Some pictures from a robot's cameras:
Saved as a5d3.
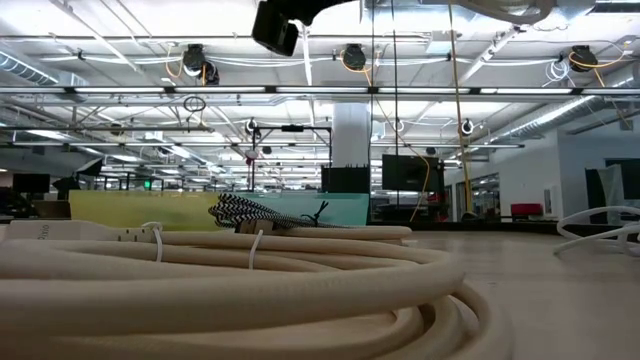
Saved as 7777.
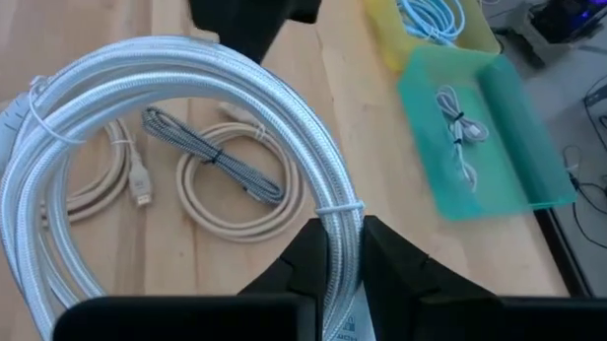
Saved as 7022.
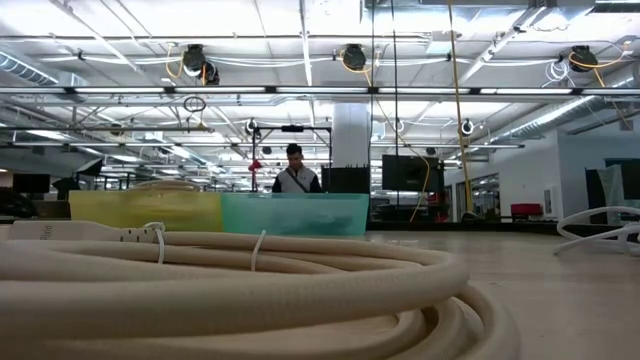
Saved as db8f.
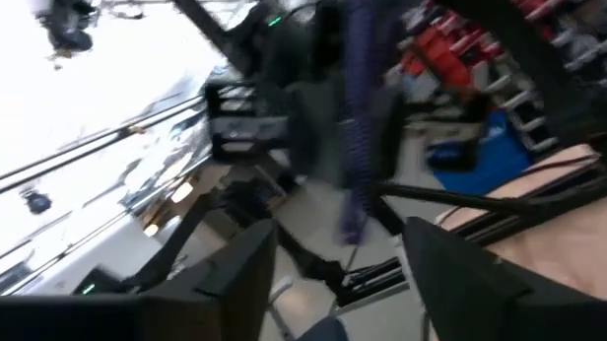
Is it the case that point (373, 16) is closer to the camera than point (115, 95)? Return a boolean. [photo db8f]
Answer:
true
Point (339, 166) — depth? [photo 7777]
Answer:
Roughly 4.0 in.
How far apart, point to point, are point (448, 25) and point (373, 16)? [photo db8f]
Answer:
The distance is about 90.7 in.
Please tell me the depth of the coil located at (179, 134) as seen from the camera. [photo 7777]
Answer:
13.1 in, roughly.
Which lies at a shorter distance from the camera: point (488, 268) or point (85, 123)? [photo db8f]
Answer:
Point (488, 268) is nearer.
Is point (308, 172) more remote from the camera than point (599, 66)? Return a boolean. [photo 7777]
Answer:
false
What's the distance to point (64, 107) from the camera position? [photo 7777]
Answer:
It's 4.1 in away.
